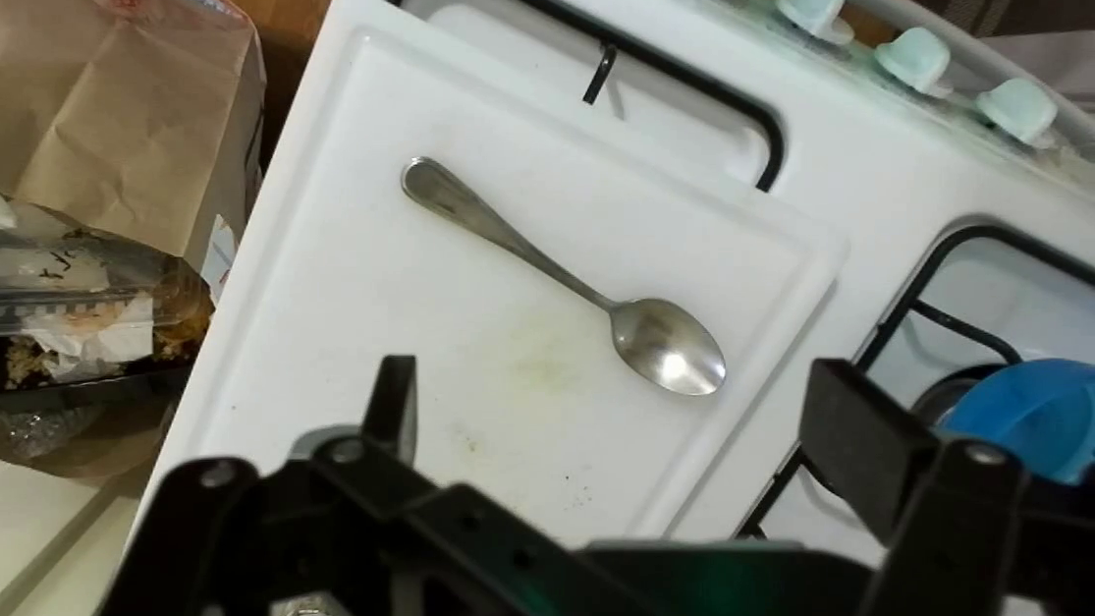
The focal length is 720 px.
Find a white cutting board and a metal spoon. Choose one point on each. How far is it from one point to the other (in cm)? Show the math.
White cutting board: at (350, 346), depth ≈ 39.1 cm
Metal spoon: at (567, 273), depth ≈ 36.9 cm
Offset in the image plane ≈ 12.1 cm
Depth offset = 39.1 - 36.9 = 2.2 cm
Straight-line distance = √(offset in the image plane² + depth offset²) = √(12.1² + 2.2²) = 12.3 cm
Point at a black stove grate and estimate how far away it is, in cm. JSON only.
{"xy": [903, 305], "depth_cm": 41.1}
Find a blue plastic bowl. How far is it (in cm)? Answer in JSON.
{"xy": [1021, 419], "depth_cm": 37.7}
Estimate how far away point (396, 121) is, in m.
0.354
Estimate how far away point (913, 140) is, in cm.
38.7
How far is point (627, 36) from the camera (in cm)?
37.5
